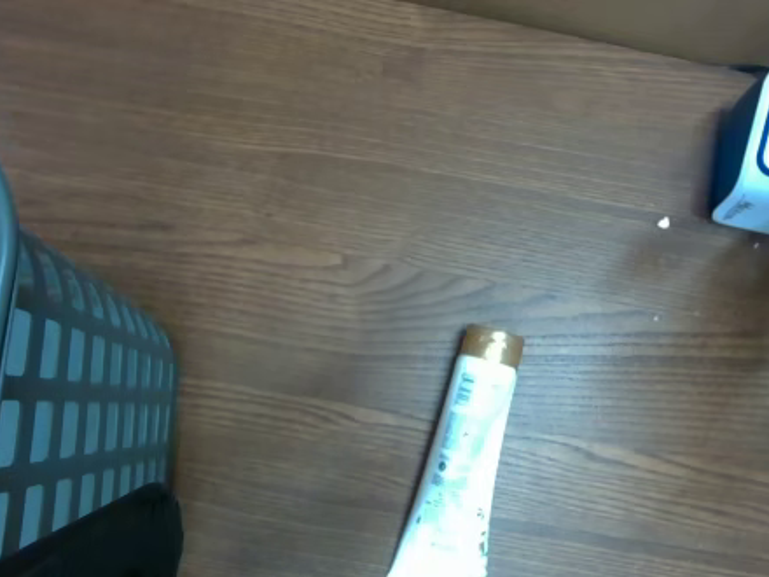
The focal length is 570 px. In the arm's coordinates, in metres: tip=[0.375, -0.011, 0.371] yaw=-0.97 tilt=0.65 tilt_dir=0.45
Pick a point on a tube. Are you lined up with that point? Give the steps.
Tube: at (437, 569)
Going straight down, the gripper lands at: (414, 445)
Error right in the image ≈ 0.019 m
Error up in the image ≈ -0.092 m
Image right, in the arm's axes = (cos(yaw), sin(yaw)) = (cos(-0.97), sin(-0.97)) = (0.565, -0.825)
Image up, in the arm's axes = (-sin(yaw), cos(yaw)) = (0.825, 0.565)
Move = error right * image right + error up * image up = 0.019 * (0.565, -0.825) + (-0.092) * (0.825, 0.565) = (-0.065, -0.068) m
Goal = tip + move = (0.375, -0.011) + (-0.065, -0.068) = (0.310, -0.079) m
Distance to move = sqrt((-0.065)^2 + (-0.068)^2) = 0.094 m
Lined up (within 0.02 m)? 0.094 >= 0.02, so no
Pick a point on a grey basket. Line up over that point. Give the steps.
Grey basket: at (41, 359)
Going straight down, the gripper lands at: (414, 445)
Error right in the image ≈ -0.165 m
Error up in the image ≈ 0.042 m
Image right, in the arm's axes = (cos(yaw), sin(yaw)) = (cos(-0.97), sin(-0.97)) = (0.565, -0.825)
Image up, in the arm's axes = (-sin(yaw), cos(yaw)) = (0.825, 0.565)
Move = error right * image right + error up * image up = -0.165 * (0.565, -0.825) + 0.042 * (0.825, 0.565) = (-0.059, 0.160) m
Goal = tip + move = (0.375, -0.011) + (-0.059, 0.160) = (0.316, 0.149) m
Distance to move = sqrt((-0.059)^2 + 0.160^2) = 0.171 m
Lined up before the move (within 0.02 m)? 0.171 >= 0.02, so no
